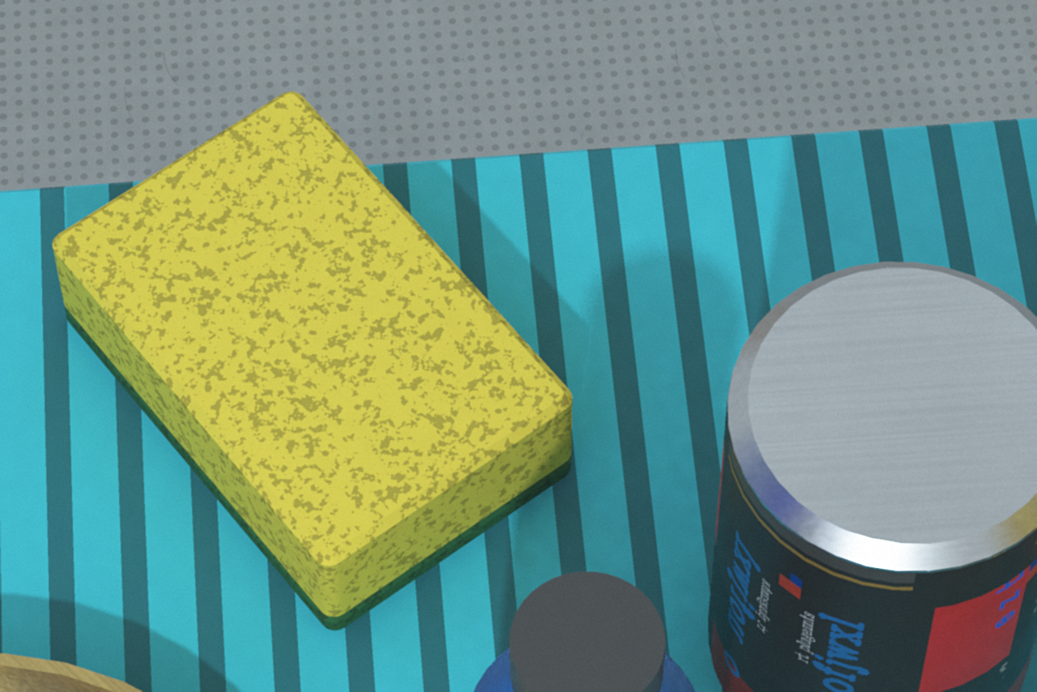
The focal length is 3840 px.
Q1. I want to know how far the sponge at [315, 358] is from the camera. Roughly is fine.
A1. 88 cm

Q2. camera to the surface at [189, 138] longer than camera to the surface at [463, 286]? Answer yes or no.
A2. yes

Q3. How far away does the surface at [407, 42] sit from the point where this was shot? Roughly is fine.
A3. 205 cm

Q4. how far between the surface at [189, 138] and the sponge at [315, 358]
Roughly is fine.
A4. 114 cm

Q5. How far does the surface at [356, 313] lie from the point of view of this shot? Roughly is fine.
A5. 89 cm

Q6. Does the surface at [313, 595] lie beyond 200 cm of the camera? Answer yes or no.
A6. no

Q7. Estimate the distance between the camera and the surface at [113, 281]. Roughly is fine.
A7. 90 cm

